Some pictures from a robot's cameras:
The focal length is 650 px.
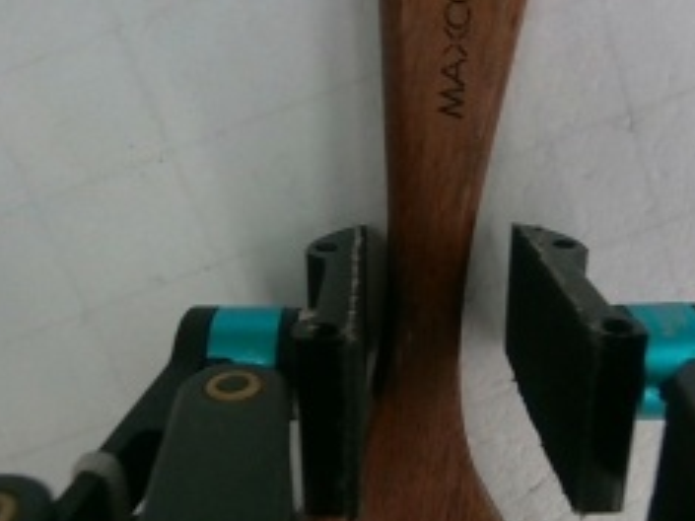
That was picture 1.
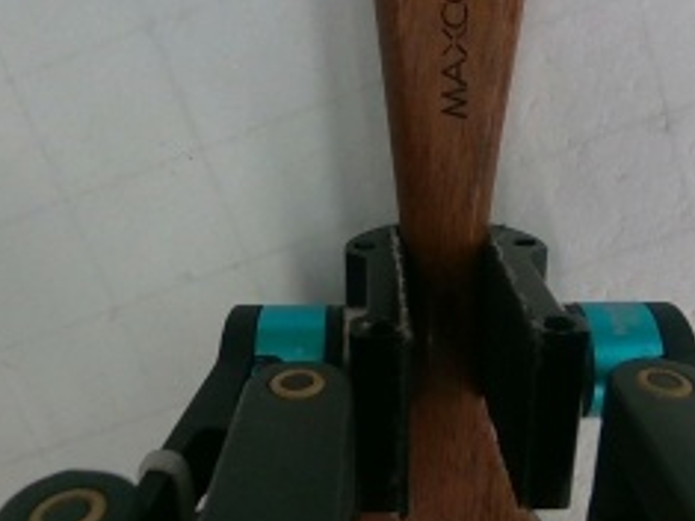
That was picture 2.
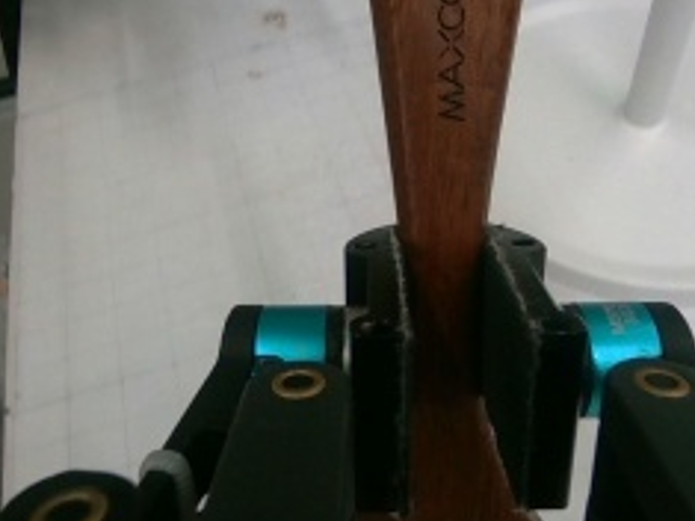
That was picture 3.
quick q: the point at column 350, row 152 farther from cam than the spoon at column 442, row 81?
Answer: Yes.
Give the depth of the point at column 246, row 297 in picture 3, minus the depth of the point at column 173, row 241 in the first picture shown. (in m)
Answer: 0.190
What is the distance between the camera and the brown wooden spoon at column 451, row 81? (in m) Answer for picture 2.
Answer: 0.080
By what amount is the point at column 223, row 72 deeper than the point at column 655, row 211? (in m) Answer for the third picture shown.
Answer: 0.115
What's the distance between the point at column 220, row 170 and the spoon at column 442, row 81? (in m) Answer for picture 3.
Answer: 0.275
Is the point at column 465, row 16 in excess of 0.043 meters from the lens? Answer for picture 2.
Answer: Yes.
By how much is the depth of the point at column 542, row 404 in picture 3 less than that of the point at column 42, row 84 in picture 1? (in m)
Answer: 0.025
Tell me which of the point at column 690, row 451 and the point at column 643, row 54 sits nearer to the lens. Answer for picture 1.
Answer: point at column 690, row 451
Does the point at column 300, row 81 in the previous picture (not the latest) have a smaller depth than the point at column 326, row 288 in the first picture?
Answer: No.
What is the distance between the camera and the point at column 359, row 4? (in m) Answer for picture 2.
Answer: 0.096
